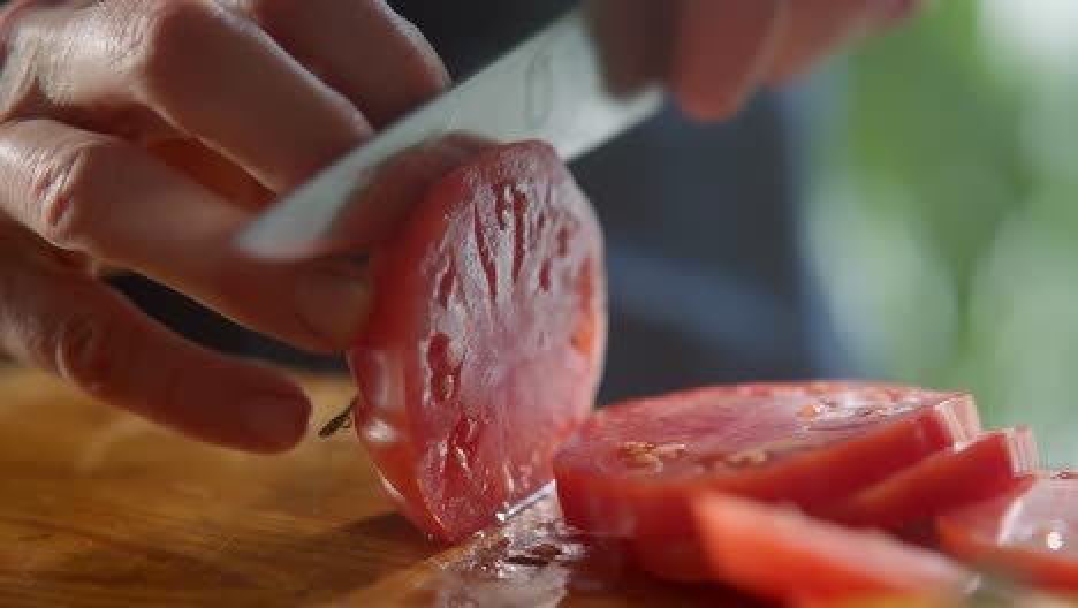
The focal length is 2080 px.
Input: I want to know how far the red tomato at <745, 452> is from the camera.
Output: That's 35.7 cm.
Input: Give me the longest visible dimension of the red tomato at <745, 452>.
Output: I'd guess 7.3 cm.
